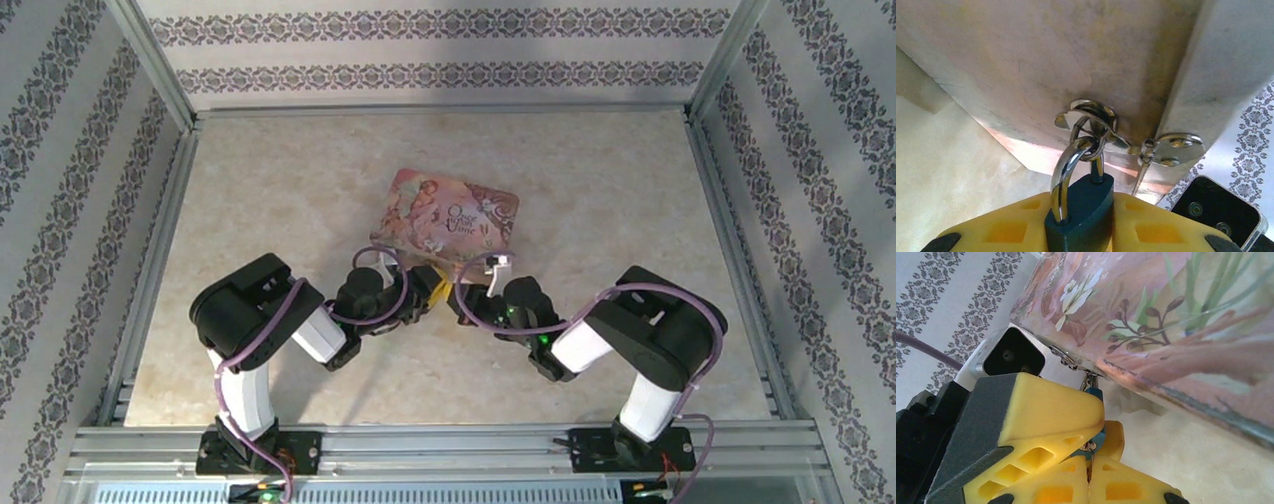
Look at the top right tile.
The padlock at pixel (1079,215) sits 2.6 centimetres from the gripper's fingertips.
